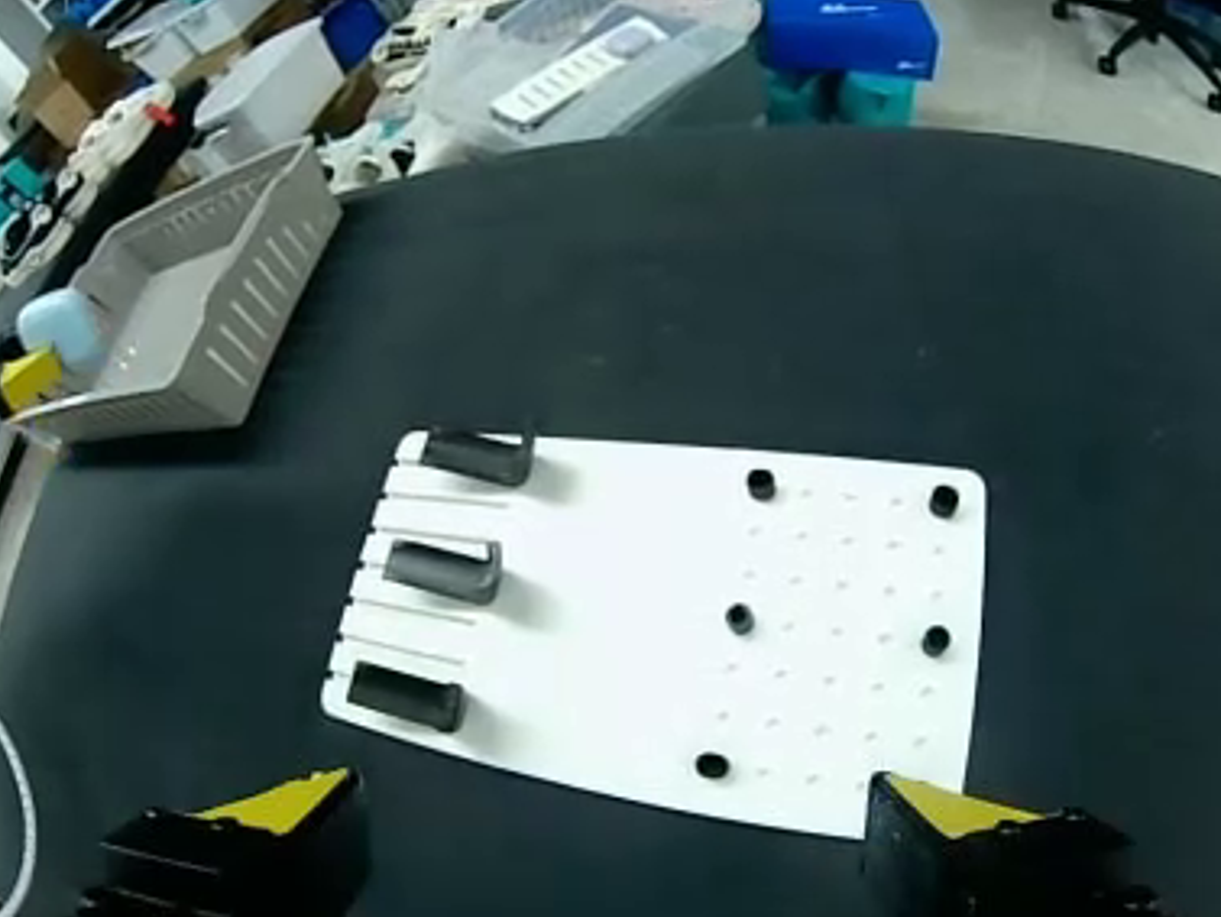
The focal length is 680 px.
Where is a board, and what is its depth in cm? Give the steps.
Pixel: (672, 610)
Opposite edges: (638, 802), (674, 444)
Apparent size = √((674 - 638)² + (802 - 444)²) = 360 px
Physical size ≈ 16.0 cm
Distance = focal length × physical size / apparent size = 680 × 16.0 / 360 = 30.2 cm
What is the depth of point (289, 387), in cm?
43.5
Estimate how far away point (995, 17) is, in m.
1.507
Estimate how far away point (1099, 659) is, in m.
0.232
